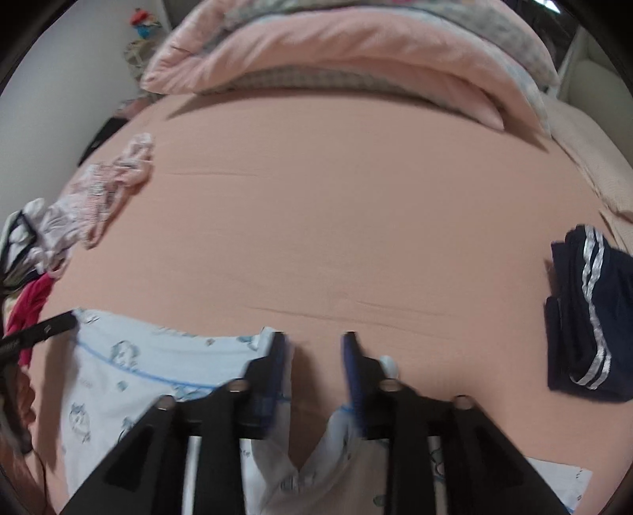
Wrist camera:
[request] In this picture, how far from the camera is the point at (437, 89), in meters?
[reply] Approx. 0.285 m.
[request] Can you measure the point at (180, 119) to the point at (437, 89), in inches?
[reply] Approx. 23.0 in.
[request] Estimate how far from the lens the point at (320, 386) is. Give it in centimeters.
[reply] Approx. 12.7 cm.
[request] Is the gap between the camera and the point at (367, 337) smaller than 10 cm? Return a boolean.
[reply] False
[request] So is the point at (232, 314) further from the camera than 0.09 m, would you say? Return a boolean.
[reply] True
